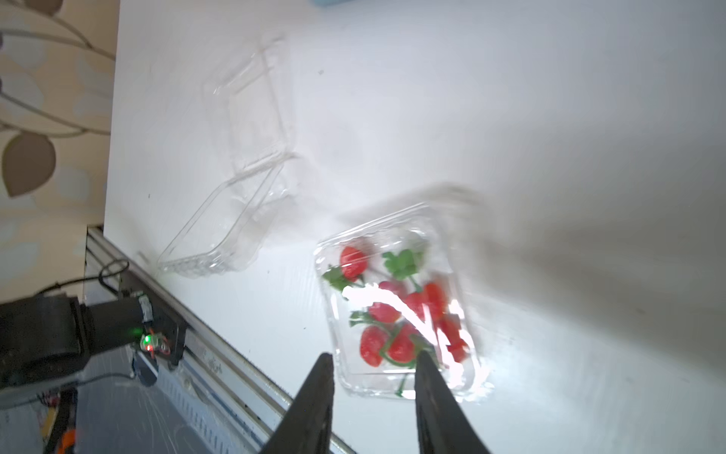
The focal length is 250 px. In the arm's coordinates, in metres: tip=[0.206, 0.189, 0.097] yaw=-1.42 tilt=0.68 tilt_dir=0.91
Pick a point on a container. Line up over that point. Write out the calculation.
Container: at (394, 305)
Spot straight below the gripper: (431, 304)
Error right in the image ≈ -0.027 m
Error up in the image ≈ -0.004 m
Image right, in the arm's axes = (cos(yaw), sin(yaw)) = (cos(-1.42), sin(-1.42)) = (0.150, -0.989)
Image up, in the arm's axes = (-sin(yaw), cos(yaw)) = (0.989, 0.150)
Move = error right × image right + error up × image up = -0.027 × (0.150, -0.989) + (-0.004) × (0.989, 0.150) = (-0.008, 0.026) m
New position = tip + move = (0.206, 0.189) + (-0.008, 0.026) = (0.198, 0.215) m
Distance to move = √((-0.008)² + 0.026²) = 0.027 m
Lined up to begin with (within 0.02 m)? 0.027 ≥ 0.02, so no
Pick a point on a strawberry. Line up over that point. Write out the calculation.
Strawberry: at (374, 338)
Spot straight below the gripper: (431, 304)
Error right in the image ≈ -0.044 m
Error up in the image ≈ -0.030 m
Image right, in the arm's axes = (cos(yaw), sin(yaw)) = (cos(-1.42), sin(-1.42)) = (0.150, -0.989)
Image up, in the arm's axes = (-sin(yaw), cos(yaw)) = (0.989, 0.150)
Move = error right × image right + error up × image up = -0.044 × (0.150, -0.989) + (-0.030) × (0.989, 0.150) = (-0.036, 0.039) m
New position = tip + move = (0.206, 0.189) + (-0.036, 0.039) = (0.170, 0.228) m
Distance to move = √((-0.036)² + 0.039²) = 0.053 m
Lined up to begin with (within 0.02 m)? 0.053 ≥ 0.02, so no
